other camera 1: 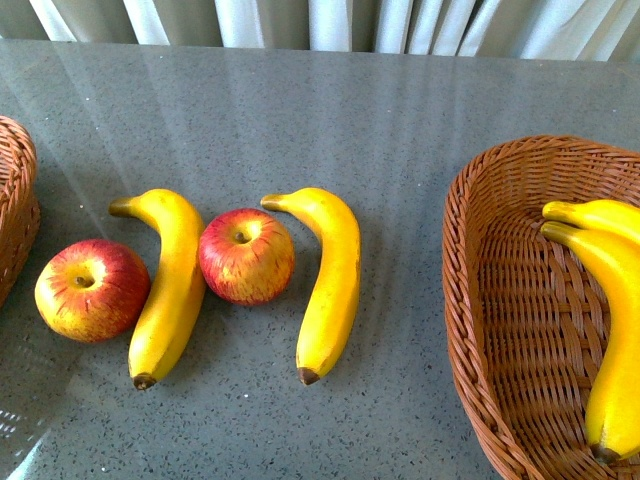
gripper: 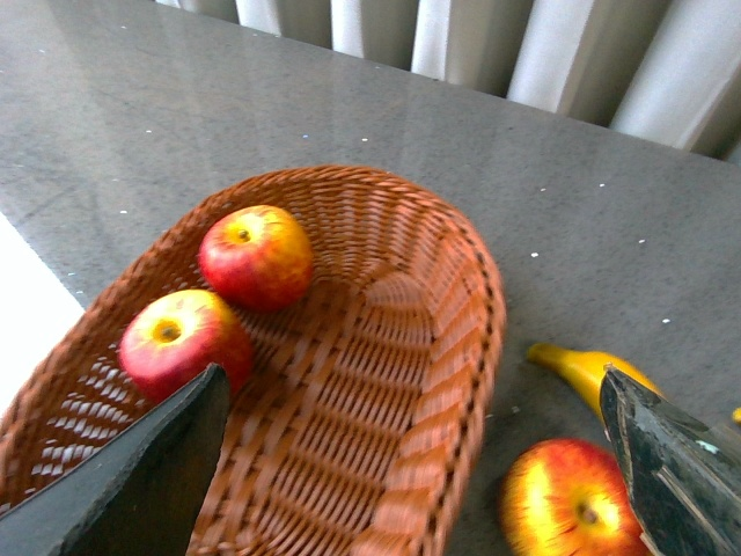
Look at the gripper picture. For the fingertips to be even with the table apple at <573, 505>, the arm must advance 60 mm.
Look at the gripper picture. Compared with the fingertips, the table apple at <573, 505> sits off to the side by 89 mm to the right.
